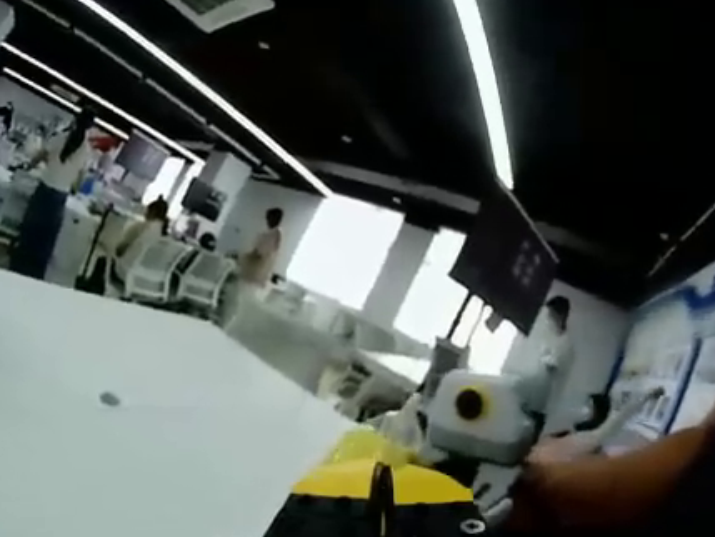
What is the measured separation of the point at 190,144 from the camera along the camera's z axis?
6042 millimetres

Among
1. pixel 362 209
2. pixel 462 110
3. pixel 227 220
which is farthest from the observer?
pixel 227 220

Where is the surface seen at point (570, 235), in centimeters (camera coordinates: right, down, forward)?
(238.9, -40.8, 346.0)

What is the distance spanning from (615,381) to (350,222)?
4.432 meters

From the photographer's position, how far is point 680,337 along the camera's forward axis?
184.7cm

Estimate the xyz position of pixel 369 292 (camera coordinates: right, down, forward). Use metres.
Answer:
(0.172, 0.357, 5.201)

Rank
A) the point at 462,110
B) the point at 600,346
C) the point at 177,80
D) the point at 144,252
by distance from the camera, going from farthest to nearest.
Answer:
the point at 177,80, the point at 600,346, the point at 462,110, the point at 144,252

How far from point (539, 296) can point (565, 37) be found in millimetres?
1598

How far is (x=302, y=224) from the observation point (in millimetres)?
5857

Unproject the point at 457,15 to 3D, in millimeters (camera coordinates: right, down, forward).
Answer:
(460, -1272, 1376)

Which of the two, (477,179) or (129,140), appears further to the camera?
(477,179)

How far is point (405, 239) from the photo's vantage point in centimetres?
525.7

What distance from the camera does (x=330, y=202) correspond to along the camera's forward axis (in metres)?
5.887

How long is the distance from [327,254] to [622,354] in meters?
4.502

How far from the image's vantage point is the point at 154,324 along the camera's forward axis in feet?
3.146

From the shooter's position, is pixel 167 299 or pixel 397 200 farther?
pixel 397 200

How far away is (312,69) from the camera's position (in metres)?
2.942

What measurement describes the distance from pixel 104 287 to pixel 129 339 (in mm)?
2224

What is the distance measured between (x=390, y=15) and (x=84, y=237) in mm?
2975

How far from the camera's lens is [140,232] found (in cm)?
240.9

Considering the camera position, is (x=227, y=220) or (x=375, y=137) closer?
(x=375, y=137)

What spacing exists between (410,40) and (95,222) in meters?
2.986

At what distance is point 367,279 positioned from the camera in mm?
5270
